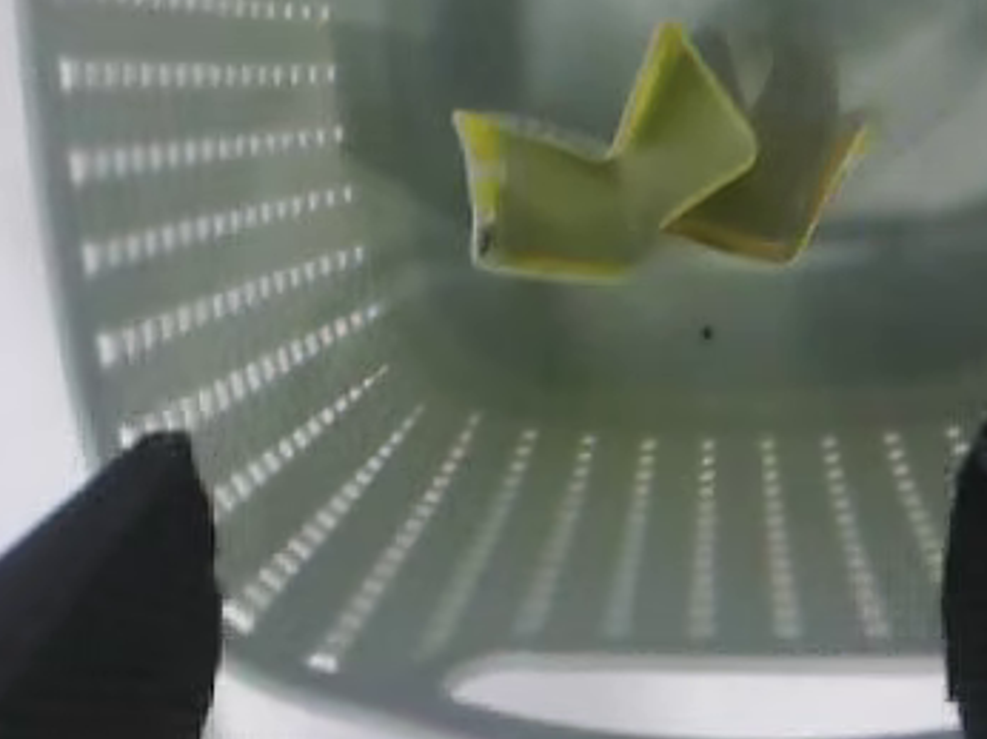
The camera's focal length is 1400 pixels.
The horizontal offset in the image from the tool tip to the waste paper near <637, 169> is 0.4 inches to the right.
Along the tool axis, the waste paper near <637, 169> sits beyond the tool tip by 3.4 inches.
